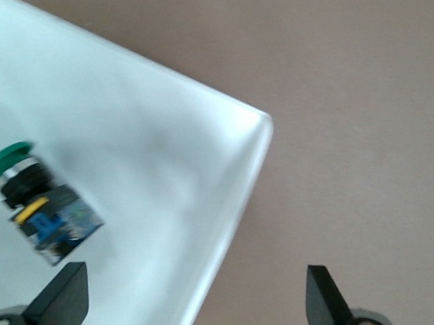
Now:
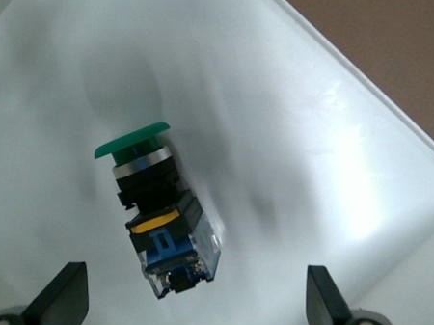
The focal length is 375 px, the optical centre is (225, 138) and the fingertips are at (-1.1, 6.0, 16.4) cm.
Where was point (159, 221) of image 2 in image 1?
[32, 208]
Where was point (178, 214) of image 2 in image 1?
[47, 200]
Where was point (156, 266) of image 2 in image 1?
[43, 243]
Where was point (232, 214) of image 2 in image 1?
[104, 192]
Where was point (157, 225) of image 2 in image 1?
[32, 212]
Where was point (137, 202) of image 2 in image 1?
[21, 203]
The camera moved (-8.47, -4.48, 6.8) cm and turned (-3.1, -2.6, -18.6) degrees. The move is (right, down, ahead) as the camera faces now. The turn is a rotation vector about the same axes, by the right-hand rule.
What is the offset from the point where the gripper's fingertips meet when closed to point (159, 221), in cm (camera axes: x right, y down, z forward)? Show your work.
Same point in image 1: (32, 208)
Lens distortion: small
Corrected for the turn = (32, 208) rotated by (3.1, 2.6, 18.6) degrees = (45, 126)
Parallax in x = 45 - 159 = -114 px
Pixels from centre = 45 - 225 = -180 px
Depth = (focal length * move right - pixels from centre * move ahead) / parallax = (375 * (-8.47) - (-180) * 6.8) / (-114) = (-3176.25 - (-1224)) / (-114) = -1952.25 / (-114) = 17.1 cm
Right of the camera = (x - centre x) * depth / focal length = (159 - 225) * 17.1 / 375 = -3.0 cm
Down from the camera = (y - centre y) * depth / focal length = (221 - 138) * 17.1 / 375 = 3.8 cm
Offset = (right, down, depth) - fingertips = (-3.0, 3.8, 17.1) - (-1.1, 6.0, 16.4) = (-1.9, -2.2, 0.7) cm
If I closed now, would that point be between the fingertips? no
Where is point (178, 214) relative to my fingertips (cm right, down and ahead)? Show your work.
Same point in image 1: (47, 200)
Lens distortion: small
Corrected for the turn = (47, 200) rotated by (3.1, 2.6, 18.6) degrees = (61, 123)
Parallax in x = 61 - 178 = -117 px
Pixels from centre = 61 - 225 = -164 px
Depth = (focal length * move right - pixels from centre * move ahead) / parallax = (375 * (-8.47) - (-164) * 6.8) / (-117) = (-3176.25 - (-1115.2)) / (-117) = -2061.05 / (-117) = 17.6 cm
Right of the camera = (x - centre x) * depth / focal length = (178 - 225) * 17.6 / 375 = -2.2 cm
Down from the camera = (y - centre y) * depth / focal length = (214 - 138) * 17.6 / 375 = 3.6 cm
Offset = (right, down, depth) - fingertips = (-2.2, 3.6, 17.6) - (-1.1, 6.0, 16.4) = (-1.1, -2.4, 1.2) cm
If I closed now, would that point be between the fingertips? no
